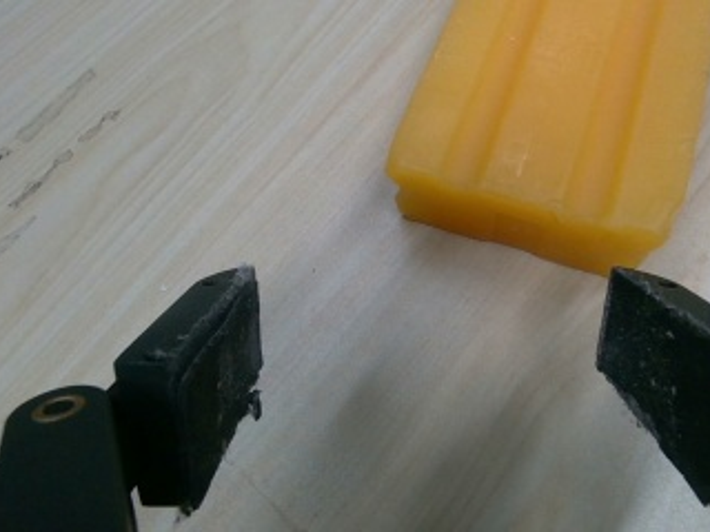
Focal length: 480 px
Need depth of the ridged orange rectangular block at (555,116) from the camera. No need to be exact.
5 in.
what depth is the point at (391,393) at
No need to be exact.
5 in.
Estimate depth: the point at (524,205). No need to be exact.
4 in.
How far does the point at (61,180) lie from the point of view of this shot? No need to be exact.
7 in.
